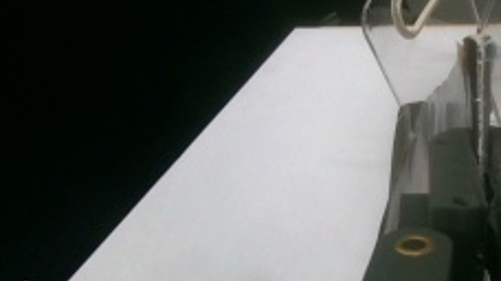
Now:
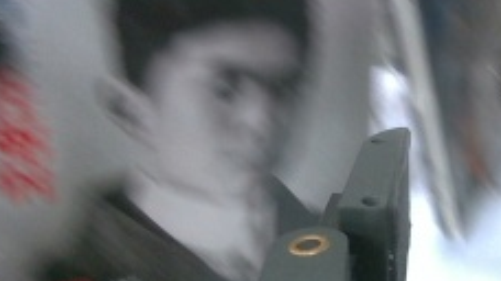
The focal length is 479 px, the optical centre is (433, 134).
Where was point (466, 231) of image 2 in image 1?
out of view
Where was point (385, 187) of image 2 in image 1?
on the gripper
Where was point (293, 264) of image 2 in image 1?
on the gripper
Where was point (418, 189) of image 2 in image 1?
out of view
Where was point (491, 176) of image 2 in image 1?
out of view
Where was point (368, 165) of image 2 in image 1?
on the gripper
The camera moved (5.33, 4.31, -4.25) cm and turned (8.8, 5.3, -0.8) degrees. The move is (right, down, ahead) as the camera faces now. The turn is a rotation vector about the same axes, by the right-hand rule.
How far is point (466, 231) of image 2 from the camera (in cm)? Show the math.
In image 1: out of view, so can't triangulate
Estimated depth ≈ 34.1 cm
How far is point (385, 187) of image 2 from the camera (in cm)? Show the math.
In image 1: it moves with the camera, so can't triangulate
Estimated depth ≈ 7.9 cm
